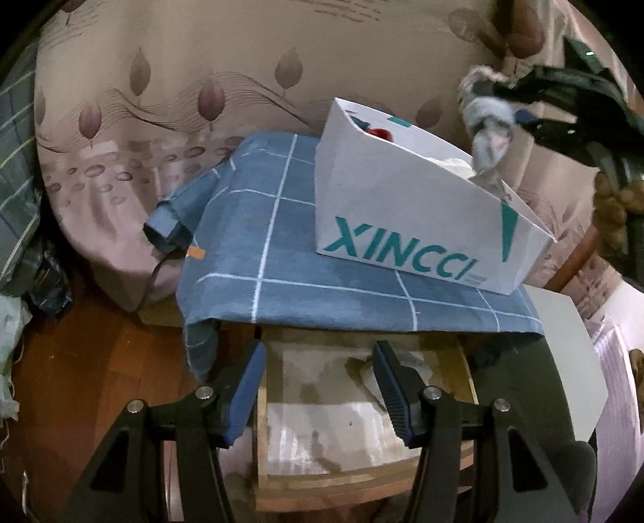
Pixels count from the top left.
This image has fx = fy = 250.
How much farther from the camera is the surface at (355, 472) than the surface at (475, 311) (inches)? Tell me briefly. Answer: Roughly 1.7 in.
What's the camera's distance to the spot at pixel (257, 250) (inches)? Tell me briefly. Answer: 8.0 in or so.
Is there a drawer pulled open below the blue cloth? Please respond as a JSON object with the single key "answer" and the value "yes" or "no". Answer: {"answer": "yes"}
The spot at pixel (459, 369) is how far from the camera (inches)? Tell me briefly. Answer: Maybe 15.2 in.
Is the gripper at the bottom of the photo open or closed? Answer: It is open.
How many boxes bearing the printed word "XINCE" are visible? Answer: One box.
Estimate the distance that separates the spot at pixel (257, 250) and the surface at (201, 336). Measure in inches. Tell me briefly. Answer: They're about 3.9 in apart.
